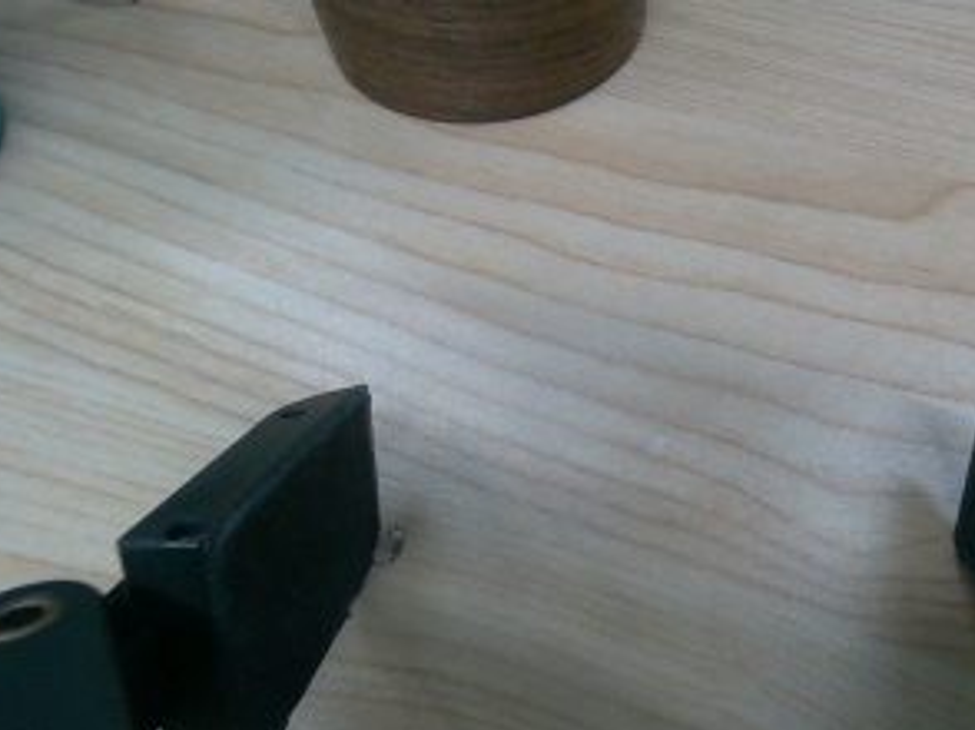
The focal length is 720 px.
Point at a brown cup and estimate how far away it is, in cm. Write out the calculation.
Location: (452, 58)
Endpoints: (339, 61), (621, 61)
Span in pixels = 621 − 339 = 282 px
True span ≈ 5.4 cm
Depth = focal length × true span / span in pixels = 720 × 5.4 / 282 = 13.8 cm
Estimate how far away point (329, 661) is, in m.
0.10
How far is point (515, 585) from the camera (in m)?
0.10
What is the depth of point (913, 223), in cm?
12.7
